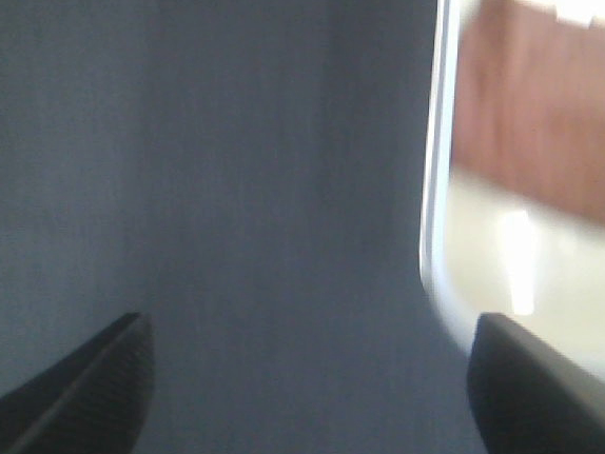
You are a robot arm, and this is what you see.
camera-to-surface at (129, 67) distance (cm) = 45.1
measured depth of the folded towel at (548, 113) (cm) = 40.2
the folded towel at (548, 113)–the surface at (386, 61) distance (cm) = 13.1
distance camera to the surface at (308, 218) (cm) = 42.4
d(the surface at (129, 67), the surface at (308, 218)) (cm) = 20.1
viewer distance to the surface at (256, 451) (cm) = 41.7
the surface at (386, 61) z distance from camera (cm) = 42.5
